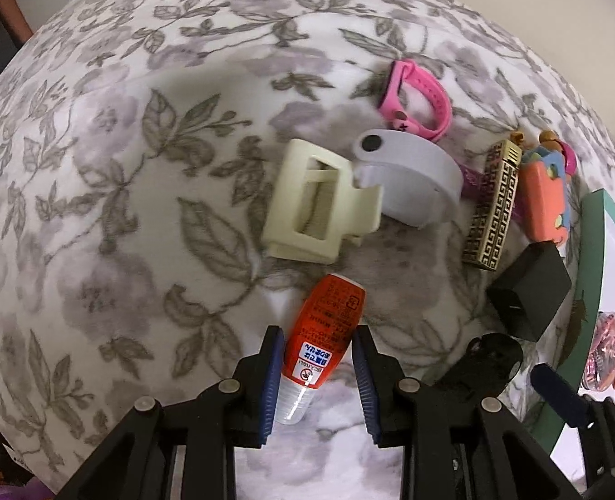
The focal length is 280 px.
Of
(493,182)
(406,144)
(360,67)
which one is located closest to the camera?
(406,144)

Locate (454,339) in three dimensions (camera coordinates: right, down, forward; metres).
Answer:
(0.085, 0.051, 0.140)

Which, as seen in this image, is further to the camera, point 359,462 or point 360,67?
point 360,67

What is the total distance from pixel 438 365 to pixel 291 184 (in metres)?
0.12

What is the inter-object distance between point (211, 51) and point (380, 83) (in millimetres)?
131

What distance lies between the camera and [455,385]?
12.0 cm

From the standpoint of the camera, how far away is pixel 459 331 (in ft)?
0.46

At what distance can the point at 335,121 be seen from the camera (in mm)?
159

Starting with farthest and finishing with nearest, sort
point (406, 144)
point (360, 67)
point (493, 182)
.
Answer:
1. point (360, 67)
2. point (493, 182)
3. point (406, 144)

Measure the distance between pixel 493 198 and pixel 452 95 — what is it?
0.337 ft

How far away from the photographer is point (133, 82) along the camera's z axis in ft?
0.49

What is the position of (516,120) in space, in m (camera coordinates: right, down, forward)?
(0.183, -0.118, 0.176)

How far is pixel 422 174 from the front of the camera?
0.351ft

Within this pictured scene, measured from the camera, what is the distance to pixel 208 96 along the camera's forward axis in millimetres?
157

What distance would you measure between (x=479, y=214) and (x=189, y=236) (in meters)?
0.16

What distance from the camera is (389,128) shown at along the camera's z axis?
0.16 m

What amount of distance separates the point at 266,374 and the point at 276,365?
11 millimetres

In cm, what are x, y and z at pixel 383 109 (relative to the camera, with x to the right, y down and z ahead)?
(4.7, -8.8, 15.5)

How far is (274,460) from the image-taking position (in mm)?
121

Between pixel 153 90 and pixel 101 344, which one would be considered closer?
pixel 101 344

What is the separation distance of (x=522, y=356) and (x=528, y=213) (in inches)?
3.62

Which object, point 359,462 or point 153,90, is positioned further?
point 153,90

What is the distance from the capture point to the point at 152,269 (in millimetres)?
136
